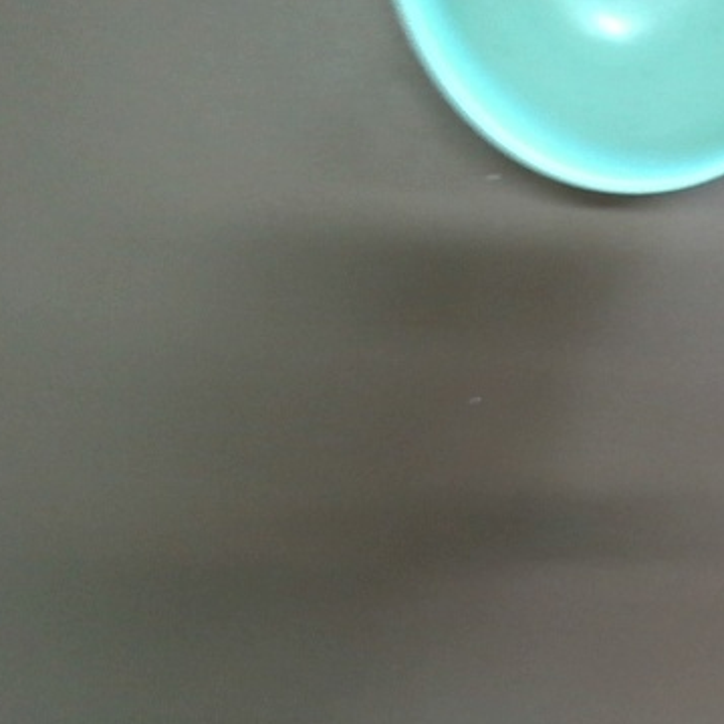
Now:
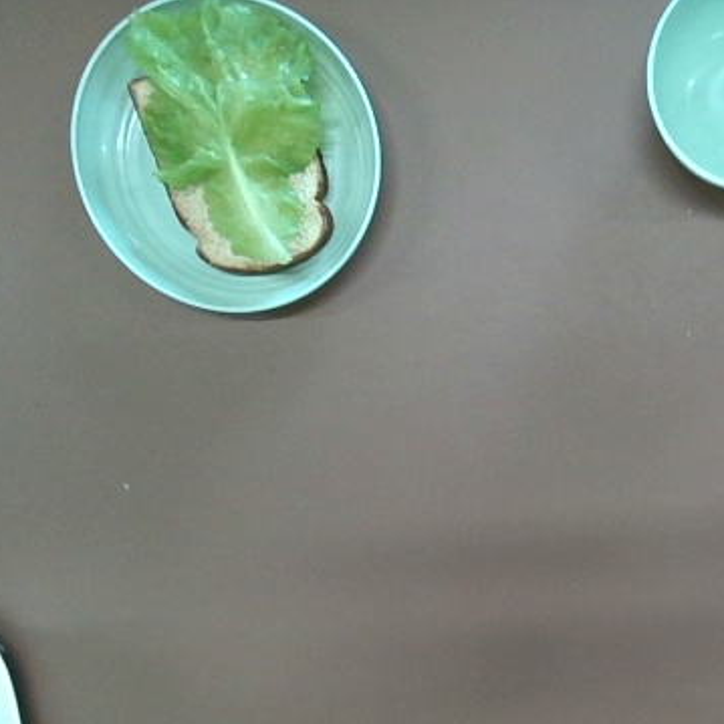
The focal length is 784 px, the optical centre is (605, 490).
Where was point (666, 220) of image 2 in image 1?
[443, 194]
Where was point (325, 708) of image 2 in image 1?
out of view
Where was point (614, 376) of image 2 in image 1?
[331, 461]
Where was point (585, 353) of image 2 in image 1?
[279, 419]
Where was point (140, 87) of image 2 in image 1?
out of view
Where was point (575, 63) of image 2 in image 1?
out of view
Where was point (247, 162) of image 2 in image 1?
out of view
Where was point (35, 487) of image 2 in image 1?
out of view
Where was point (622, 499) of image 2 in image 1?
[340, 651]
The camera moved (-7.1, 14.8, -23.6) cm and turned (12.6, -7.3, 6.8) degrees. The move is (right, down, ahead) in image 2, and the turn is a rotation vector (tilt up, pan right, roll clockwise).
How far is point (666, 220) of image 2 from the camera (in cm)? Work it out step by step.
In image 1: (443, 194)
Lens distortion: small
Without the rotation = (443, 194) rotated by (-12.6, 7.3, -6.8) degrees = (529, 396)
Shift in y = 396 - 220 = 176 px
Pixels from centre = 396 - 490 = -94 px
Depth = (focal length * move down - pixels from centre * move ahead) / shift = (784 * 14.8 - (-94) * (-23.6)) / 176 = (11603.2 - 2218.4) / 176 = 9384.8 / 176 = 53.3 cm
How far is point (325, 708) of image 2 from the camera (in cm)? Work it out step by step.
In image 1: out of view, so can't triangulate
Depth: about 58.6 cm
